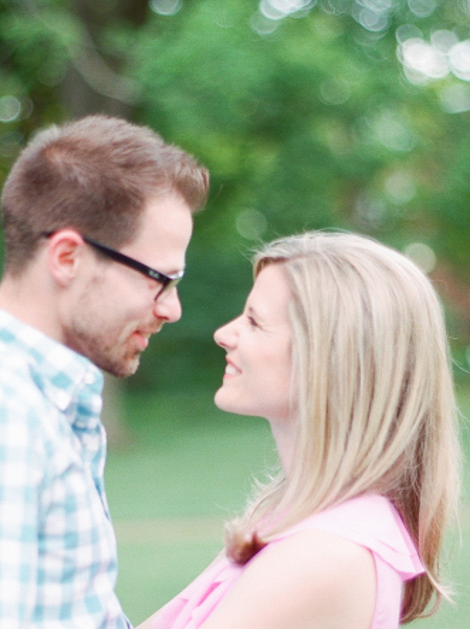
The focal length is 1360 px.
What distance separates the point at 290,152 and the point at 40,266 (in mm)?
20897

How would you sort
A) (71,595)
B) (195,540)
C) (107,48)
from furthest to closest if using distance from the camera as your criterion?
1. (107,48)
2. (195,540)
3. (71,595)

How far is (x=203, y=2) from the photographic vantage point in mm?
17964

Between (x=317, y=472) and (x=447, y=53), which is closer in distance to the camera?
(x=317, y=472)

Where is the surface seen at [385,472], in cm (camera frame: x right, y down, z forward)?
(21, 22, 190)

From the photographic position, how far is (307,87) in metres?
17.8

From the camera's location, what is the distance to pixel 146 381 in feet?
99.8

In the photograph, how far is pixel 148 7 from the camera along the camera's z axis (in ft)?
70.2

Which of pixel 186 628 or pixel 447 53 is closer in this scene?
pixel 186 628

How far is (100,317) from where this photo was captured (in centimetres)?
186

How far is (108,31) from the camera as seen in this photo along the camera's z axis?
20282mm

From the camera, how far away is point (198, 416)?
28742 millimetres

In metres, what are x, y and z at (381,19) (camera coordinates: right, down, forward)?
(1.87, -3.76, 17.74)

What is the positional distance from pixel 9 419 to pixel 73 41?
18.4 meters

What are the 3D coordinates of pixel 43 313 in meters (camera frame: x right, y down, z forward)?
(-0.26, 0.00, 1.84)

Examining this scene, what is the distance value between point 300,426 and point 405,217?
117 feet

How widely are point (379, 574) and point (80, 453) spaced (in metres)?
0.43

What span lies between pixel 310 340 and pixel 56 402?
0.37m

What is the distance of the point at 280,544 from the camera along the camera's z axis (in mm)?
1803

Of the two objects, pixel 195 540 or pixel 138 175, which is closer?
pixel 138 175

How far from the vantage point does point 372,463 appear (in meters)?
1.89

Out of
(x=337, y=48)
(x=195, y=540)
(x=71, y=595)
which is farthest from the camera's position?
(x=337, y=48)

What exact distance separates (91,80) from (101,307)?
19123mm
